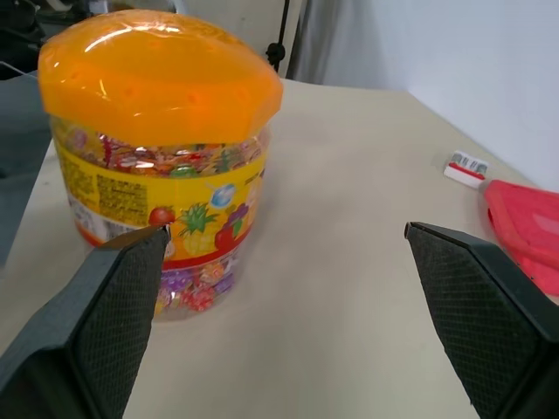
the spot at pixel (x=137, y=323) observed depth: 8 centimetres
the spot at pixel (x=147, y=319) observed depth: 8 centimetres
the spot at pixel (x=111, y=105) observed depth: 16 centimetres
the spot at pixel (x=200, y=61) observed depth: 18 centimetres
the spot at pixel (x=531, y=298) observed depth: 6 centimetres
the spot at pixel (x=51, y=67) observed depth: 17 centimetres
